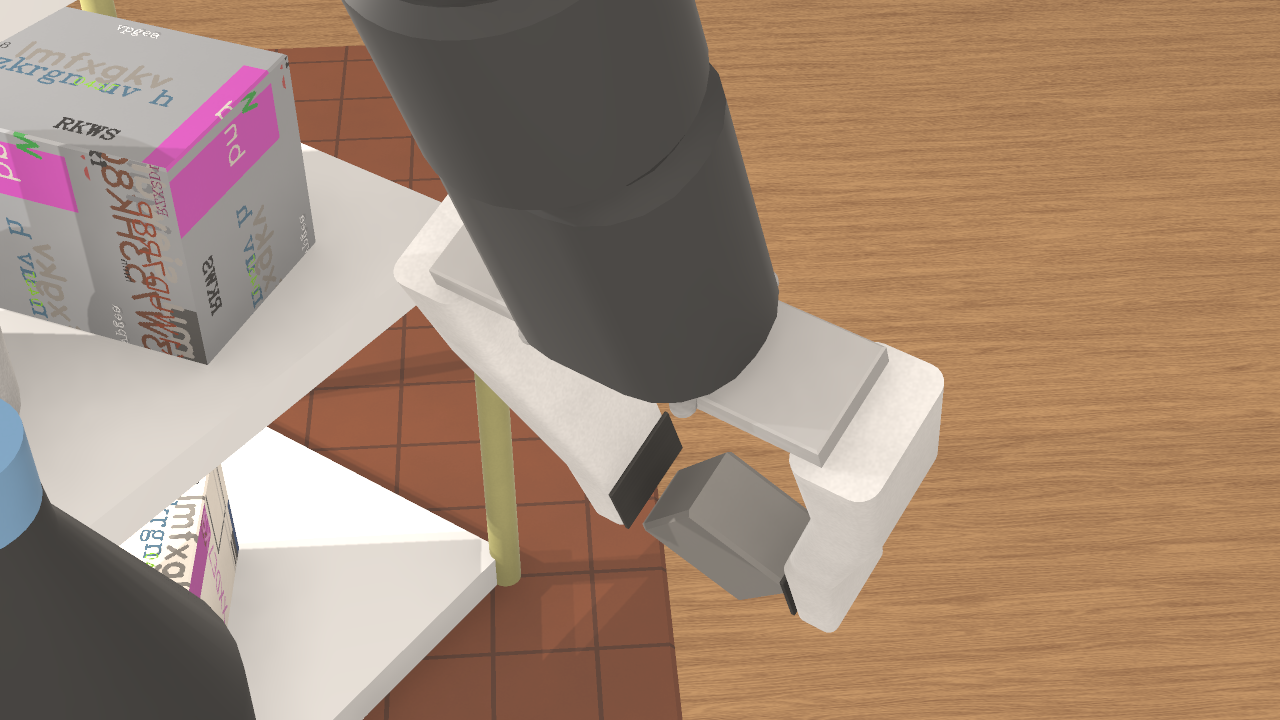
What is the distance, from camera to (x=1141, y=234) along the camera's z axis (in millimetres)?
2420

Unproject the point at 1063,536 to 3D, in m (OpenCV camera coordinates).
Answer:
(0.466, 0.194, 2.003)

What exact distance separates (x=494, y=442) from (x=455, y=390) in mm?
143

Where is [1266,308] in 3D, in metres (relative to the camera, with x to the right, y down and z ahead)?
(0.791, -0.065, 2.301)

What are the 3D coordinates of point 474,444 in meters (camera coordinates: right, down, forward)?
(-0.071, 0.036, 0.783)

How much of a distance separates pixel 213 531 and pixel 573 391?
1.033 ft

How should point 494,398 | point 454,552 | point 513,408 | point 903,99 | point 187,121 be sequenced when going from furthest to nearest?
point 903,99 > point 454,552 > point 494,398 > point 187,121 > point 513,408

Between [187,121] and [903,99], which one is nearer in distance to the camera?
[187,121]

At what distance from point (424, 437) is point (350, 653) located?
0.134m

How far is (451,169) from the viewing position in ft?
0.878

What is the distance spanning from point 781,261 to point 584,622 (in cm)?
170.1

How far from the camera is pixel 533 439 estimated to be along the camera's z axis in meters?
0.786

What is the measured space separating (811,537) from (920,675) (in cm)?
155.6

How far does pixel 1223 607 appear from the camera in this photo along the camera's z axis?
6.312 feet

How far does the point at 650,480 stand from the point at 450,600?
291 mm

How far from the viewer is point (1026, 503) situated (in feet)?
6.699

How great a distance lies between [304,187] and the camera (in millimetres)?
584

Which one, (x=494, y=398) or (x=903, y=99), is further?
(x=903, y=99)

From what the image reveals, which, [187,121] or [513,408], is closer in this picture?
[513,408]

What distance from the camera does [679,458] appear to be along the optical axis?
6.888 ft

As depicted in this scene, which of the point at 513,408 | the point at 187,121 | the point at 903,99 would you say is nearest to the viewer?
the point at 513,408

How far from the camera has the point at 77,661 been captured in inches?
13.70

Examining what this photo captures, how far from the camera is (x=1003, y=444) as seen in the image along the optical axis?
6.938 feet
